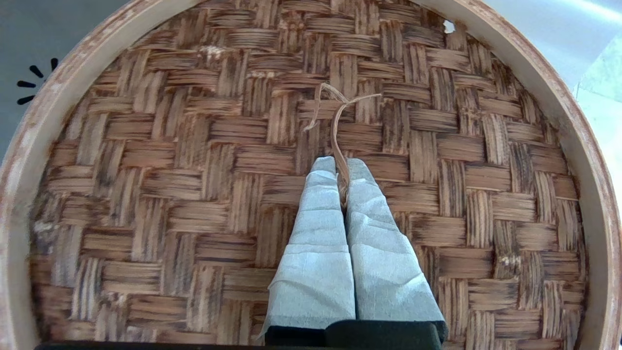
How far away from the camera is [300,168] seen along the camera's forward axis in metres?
0.143

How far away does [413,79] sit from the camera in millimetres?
160

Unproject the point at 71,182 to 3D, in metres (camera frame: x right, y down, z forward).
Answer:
(-0.106, 0.001, 0.137)

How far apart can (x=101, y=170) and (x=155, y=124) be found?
31mm

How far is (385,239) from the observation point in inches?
3.58

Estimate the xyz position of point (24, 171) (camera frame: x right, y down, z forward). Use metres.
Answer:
(-0.122, -0.003, 0.132)

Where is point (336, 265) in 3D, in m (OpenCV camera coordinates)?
(0.007, 0.022, 0.082)

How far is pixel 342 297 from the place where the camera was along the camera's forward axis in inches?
2.91

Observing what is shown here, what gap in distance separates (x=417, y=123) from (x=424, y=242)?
0.057 meters

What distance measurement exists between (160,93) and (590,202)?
210mm

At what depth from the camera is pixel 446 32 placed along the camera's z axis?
162mm

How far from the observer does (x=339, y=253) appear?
0.281 ft

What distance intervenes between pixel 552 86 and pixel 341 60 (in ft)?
0.333

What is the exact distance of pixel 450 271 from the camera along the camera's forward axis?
5.42 inches

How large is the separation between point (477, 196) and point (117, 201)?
0.162 m

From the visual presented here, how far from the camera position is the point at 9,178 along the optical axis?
12.9 centimetres

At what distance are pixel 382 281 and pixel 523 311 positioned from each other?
10.2 cm

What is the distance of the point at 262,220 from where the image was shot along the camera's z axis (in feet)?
0.457
